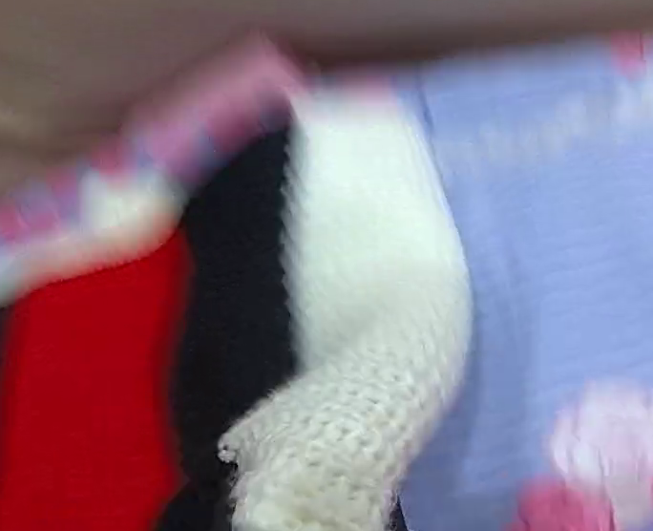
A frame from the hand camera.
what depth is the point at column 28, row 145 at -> 0.35 meters
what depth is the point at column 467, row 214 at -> 0.24 meters
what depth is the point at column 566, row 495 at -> 0.14 meters
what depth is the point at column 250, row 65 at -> 0.30 meters
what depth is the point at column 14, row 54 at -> 0.29 meters
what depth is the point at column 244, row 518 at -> 0.10 meters
